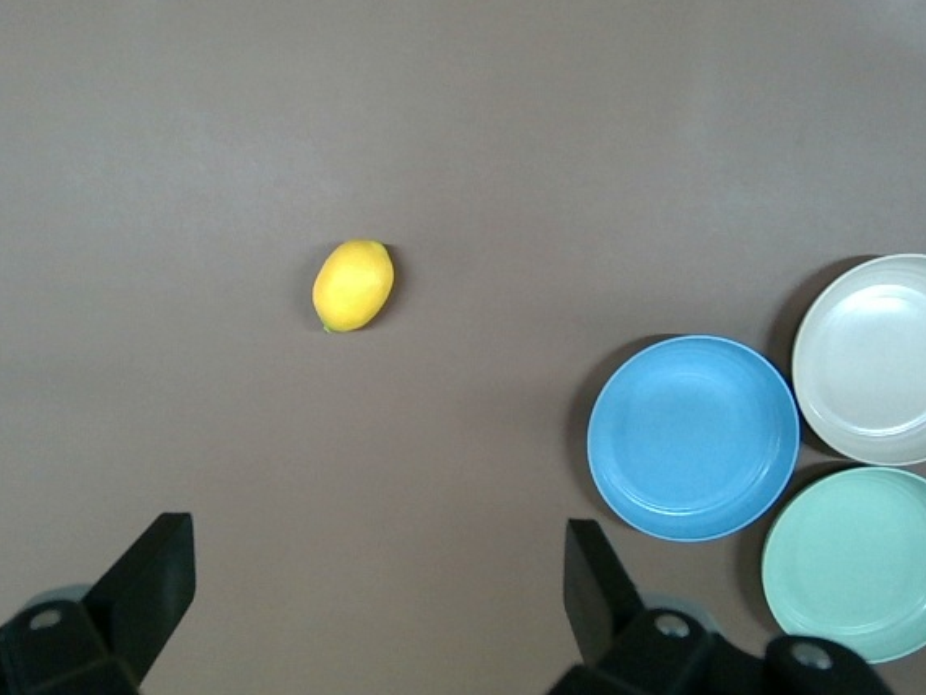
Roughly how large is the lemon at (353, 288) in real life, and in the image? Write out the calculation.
Real size ≈ 7.7 cm
Endpoints: (353, 240), (353, 329)
Size in the image = 329 - 240 = 89 px
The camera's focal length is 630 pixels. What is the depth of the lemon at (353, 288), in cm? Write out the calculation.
Distance = focal length * real size / size in the image = 630 * 7.7 / 89 = 54.5 cm
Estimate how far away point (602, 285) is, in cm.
58.5
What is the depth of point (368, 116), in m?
0.57
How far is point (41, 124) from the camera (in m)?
0.57
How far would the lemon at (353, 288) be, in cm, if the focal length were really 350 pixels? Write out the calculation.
Distance = focal length * real size / size in the image = 350 * 7.7 / 89 = 30.3 cm
